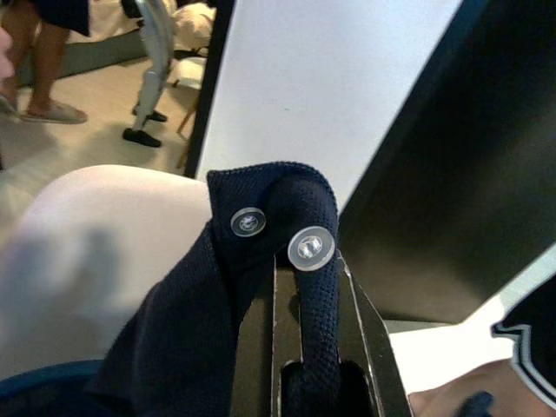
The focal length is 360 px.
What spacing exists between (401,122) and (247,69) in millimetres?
294

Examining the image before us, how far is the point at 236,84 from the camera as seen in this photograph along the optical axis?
0.660m

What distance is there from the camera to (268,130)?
0.696 m

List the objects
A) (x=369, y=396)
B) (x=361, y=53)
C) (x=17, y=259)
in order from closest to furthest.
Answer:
1. (x=369, y=396)
2. (x=17, y=259)
3. (x=361, y=53)

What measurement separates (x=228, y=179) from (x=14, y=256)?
0.956ft

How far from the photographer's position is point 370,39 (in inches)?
22.70

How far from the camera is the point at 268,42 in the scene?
2.005 feet

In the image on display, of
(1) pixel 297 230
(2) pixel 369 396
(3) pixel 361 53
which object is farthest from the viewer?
(3) pixel 361 53

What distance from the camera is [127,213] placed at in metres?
0.319

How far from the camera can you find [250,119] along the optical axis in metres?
0.691

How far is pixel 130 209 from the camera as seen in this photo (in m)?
0.319

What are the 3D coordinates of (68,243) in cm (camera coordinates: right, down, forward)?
(-18.5, 3.3, 30.9)

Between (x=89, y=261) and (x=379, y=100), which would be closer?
(x=89, y=261)

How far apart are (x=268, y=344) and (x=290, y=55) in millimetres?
619

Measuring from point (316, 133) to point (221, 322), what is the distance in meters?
0.607

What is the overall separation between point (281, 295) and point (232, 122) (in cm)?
66.1

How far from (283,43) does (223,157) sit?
0.839ft

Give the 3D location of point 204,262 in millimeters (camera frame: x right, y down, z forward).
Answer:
(-23, 17, 105)

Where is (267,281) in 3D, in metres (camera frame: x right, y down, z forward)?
(-0.003, 0.016, 0.078)

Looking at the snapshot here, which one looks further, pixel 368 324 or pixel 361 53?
pixel 361 53

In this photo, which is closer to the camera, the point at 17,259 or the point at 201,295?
the point at 201,295

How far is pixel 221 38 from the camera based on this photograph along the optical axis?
631 millimetres

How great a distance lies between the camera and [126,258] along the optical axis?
32.4 cm
